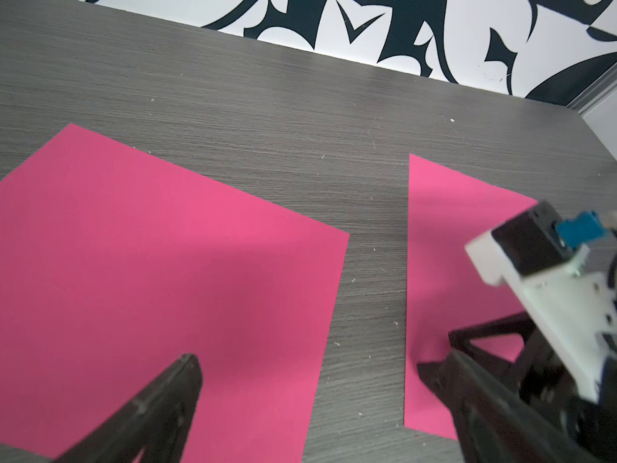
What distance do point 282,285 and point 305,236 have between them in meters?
0.05

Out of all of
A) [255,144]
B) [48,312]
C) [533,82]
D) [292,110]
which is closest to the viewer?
[48,312]

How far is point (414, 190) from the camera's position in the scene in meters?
0.33

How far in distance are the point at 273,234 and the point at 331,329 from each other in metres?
0.10

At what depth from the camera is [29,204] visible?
0.704 feet

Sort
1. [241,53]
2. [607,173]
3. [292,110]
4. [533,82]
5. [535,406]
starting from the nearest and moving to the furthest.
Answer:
1. [535,406]
2. [292,110]
3. [241,53]
4. [607,173]
5. [533,82]

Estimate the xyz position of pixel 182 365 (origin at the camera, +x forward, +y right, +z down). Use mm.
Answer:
(90, -42, 42)

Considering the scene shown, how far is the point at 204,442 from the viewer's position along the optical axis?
0.574ft

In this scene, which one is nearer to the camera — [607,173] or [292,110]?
[292,110]

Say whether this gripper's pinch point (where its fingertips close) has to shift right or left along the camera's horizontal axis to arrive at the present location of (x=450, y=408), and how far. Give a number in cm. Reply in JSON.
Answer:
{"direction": "right", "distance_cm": 4.8}

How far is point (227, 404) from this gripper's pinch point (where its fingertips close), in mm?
126

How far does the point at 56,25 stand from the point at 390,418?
535 mm

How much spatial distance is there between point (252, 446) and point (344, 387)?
0.246ft

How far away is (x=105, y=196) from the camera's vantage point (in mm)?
232

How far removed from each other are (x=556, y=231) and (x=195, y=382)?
7.96 inches

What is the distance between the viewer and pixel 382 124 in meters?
0.38

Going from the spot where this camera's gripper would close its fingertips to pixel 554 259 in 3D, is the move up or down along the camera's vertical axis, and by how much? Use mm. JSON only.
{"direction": "up", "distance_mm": 33}

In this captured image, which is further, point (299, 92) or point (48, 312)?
point (299, 92)

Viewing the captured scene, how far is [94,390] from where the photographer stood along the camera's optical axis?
0.17 metres

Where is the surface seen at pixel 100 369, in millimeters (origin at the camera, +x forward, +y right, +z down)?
(179, -138, 85)

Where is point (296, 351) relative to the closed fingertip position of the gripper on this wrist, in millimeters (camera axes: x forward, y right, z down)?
(115, -13, 43)

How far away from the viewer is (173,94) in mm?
307

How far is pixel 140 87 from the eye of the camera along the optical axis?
0.30 m

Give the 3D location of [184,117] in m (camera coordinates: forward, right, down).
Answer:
(0.294, -0.140, -0.121)

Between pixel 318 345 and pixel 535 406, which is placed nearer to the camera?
pixel 535 406

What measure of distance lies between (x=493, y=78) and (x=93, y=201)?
2.367 feet

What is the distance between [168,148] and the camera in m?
0.27
